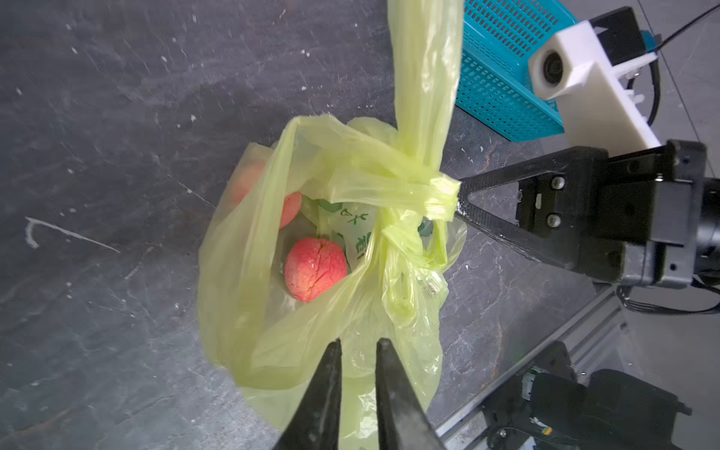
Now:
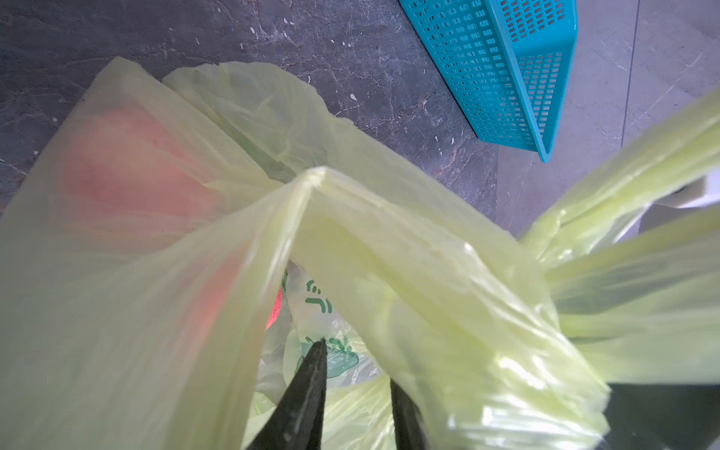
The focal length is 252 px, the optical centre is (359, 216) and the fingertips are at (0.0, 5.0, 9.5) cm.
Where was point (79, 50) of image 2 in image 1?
[235, 147]
